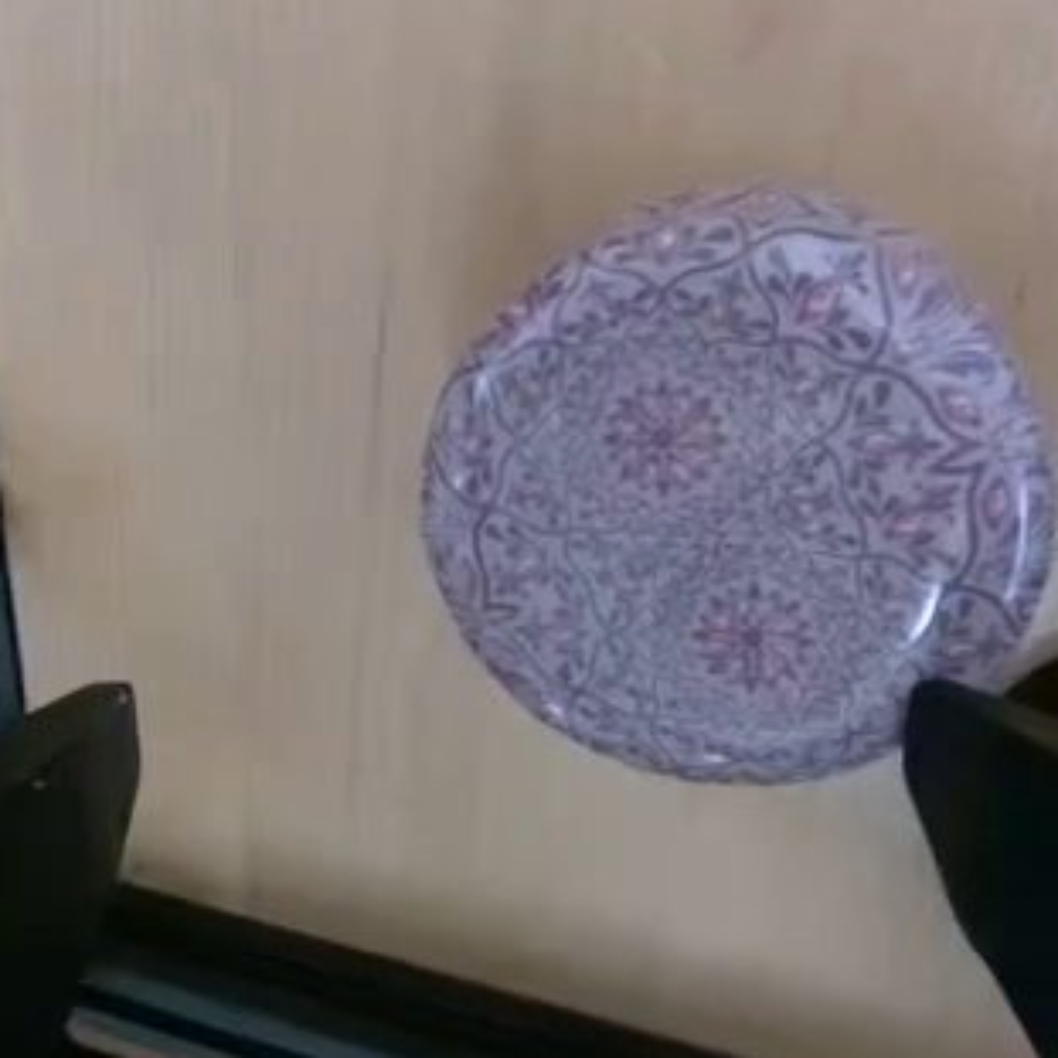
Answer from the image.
Q1. What's the depth to the lilac tin @ column 739, row 477? Give it in mm.
A1. 103 mm

Q2. Please work out how wide the lilac tin @ column 739, row 477 is. Give it in mm.
A2. 58 mm

